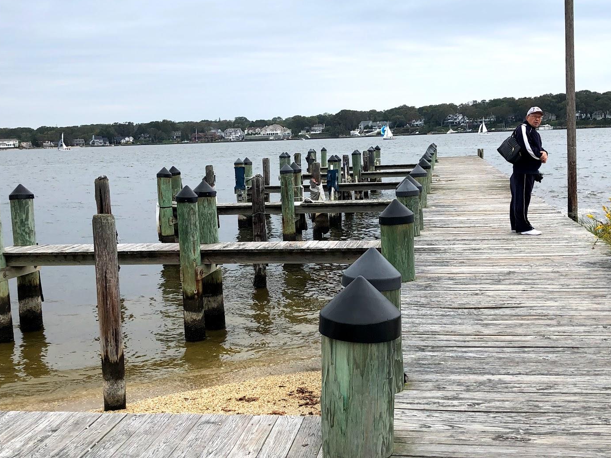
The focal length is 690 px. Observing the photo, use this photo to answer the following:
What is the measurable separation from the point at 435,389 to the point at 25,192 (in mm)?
8126

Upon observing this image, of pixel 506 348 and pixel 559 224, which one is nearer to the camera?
pixel 506 348

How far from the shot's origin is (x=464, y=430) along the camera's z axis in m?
3.42

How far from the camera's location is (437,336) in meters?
5.00

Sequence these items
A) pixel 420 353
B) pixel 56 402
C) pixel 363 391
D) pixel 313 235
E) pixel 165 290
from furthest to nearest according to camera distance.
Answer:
pixel 313 235 → pixel 165 290 → pixel 56 402 → pixel 420 353 → pixel 363 391

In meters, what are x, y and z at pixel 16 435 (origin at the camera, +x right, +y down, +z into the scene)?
(-1.75, 1.26, 4.16)

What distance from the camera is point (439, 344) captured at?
482 cm

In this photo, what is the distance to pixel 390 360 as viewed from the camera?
9.61ft

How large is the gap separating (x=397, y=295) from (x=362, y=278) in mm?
1144

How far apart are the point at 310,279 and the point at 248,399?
318 inches

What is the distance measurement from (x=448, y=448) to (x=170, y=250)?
23.9 feet

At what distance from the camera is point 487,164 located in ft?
93.2

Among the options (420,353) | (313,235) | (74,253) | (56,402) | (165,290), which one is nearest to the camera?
(420,353)

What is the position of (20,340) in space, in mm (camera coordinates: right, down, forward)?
(-4680, 1833, 11227)

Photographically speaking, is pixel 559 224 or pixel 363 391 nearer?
pixel 363 391

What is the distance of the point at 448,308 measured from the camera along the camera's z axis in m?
5.75

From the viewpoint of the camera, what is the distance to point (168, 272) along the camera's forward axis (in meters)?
17.2

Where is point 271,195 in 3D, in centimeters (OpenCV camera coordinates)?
(-189, -190, 3851)

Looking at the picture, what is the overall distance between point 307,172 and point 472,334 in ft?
66.8

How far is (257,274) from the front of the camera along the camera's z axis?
1439cm

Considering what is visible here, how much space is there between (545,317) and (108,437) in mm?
3374

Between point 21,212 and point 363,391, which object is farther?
point 21,212

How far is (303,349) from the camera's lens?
10060mm
